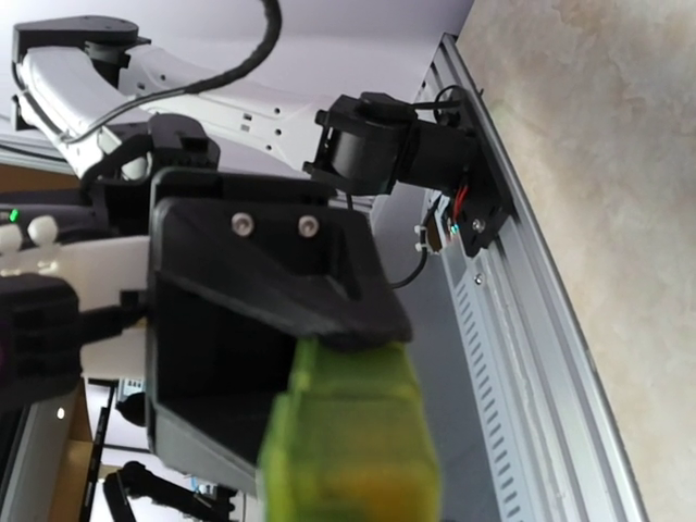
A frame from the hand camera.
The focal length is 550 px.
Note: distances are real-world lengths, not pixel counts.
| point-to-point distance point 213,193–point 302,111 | 30cm |
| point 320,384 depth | 10cm |
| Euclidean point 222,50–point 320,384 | 65cm |
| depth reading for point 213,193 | 17cm |
